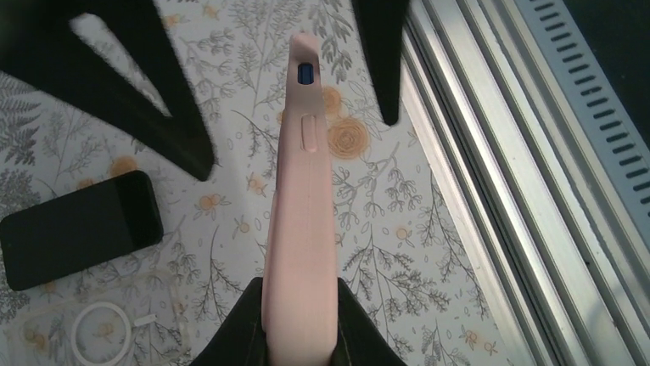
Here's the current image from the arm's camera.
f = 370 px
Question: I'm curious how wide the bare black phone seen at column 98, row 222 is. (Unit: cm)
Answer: Something like 7.0 cm.

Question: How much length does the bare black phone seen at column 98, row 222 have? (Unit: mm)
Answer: Approximately 149 mm.

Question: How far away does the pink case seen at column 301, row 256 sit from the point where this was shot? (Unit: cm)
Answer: Roughly 6.7 cm.

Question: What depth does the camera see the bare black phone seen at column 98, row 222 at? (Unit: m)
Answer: I'd say 0.332 m.

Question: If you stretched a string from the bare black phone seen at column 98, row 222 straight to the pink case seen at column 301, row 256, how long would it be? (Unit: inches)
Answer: It comes to 12.6 in.

